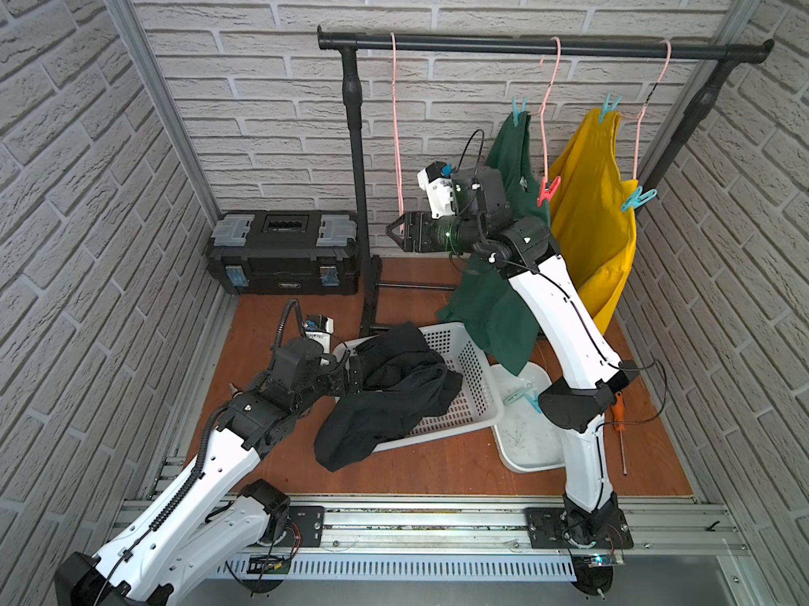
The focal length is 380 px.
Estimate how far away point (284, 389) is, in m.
0.55
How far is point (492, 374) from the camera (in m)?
0.87
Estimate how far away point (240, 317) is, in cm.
109.7
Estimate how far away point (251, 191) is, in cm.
108.8
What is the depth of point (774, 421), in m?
0.68
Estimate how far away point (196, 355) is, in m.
1.05
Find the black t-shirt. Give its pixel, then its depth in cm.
(403, 382), 77.7 cm
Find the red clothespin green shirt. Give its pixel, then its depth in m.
(548, 194), 0.570 m
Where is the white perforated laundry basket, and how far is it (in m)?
(475, 402), 0.903 m
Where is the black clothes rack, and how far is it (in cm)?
(702, 110), 60.9 cm
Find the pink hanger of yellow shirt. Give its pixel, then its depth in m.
(639, 119), 0.613 m
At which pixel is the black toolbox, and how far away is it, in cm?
(256, 252), 100.6 cm
